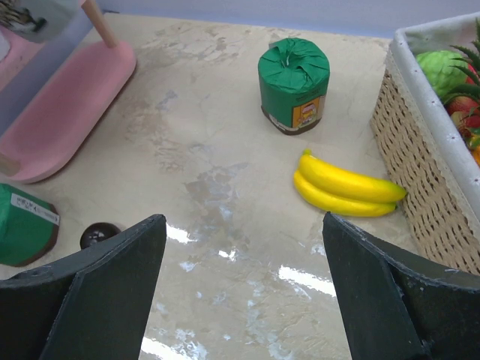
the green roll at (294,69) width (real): 4 inches
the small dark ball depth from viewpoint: 17 inches
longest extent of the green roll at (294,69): 6 inches
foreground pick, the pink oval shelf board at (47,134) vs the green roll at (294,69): the green roll
